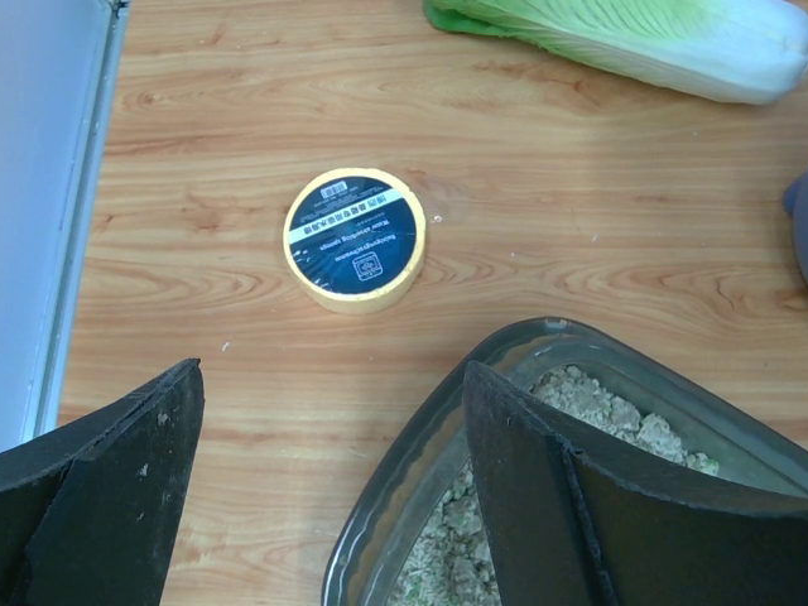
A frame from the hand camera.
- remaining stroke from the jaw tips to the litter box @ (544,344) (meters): 0.112
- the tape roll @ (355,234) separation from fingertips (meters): 0.264
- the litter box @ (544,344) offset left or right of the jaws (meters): right 0.128
